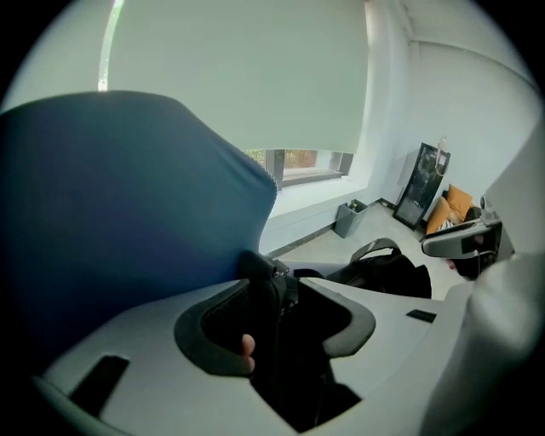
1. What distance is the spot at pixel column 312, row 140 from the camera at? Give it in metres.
0.725
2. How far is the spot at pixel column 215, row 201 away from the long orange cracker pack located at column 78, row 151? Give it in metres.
Can't see any long orange cracker pack
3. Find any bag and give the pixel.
column 383, row 272
